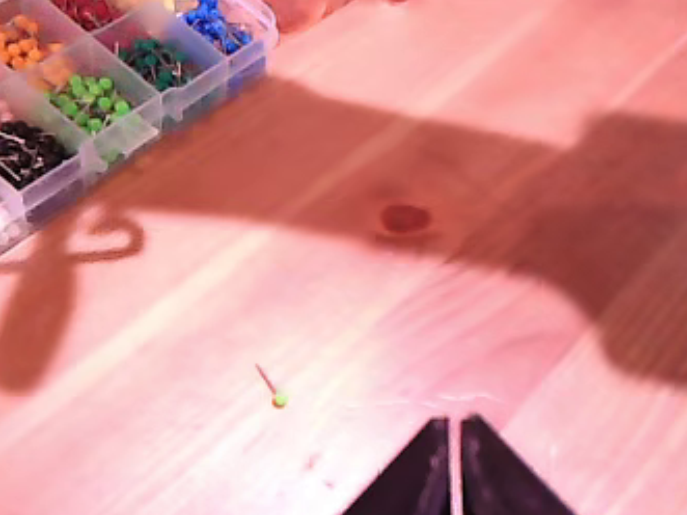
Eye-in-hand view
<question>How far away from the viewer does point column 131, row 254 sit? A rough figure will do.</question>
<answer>0.27 m.</answer>
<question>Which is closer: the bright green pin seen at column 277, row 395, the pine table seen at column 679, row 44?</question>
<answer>The bright green pin.</answer>
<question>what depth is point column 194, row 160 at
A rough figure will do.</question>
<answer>0.29 m.</answer>
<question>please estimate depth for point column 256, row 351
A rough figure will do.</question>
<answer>0.26 m.</answer>
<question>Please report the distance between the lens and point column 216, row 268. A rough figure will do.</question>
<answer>0.27 m.</answer>
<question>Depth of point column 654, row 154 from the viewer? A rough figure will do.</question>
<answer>0.32 m.</answer>
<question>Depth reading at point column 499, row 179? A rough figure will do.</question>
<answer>0.31 m.</answer>
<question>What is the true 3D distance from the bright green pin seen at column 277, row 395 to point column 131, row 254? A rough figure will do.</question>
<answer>0.06 m.</answer>
